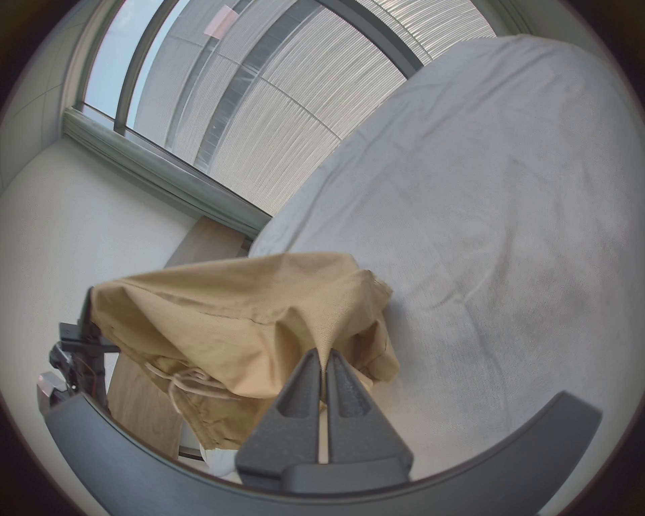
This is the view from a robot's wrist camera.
Tell me the distance from the viewpoint to the surface at (184, 251). (in millimeters) Number only.
=> 969
Distance from the surface at (370, 222) to the surface at (425, 146) in millimeters? Number only.
=> 195
depth of the surface at (425, 146)
(in millimeters) Number only.
=> 274
Does the surface at (421, 166) fall at a range of less than 100mm from the camera?
=> no
Is the separation between the surface at (276, 166) and the camera under 470mm?
=> no
Quick one: depth of the surface at (370, 222) in millimeters? Number only.
=> 310
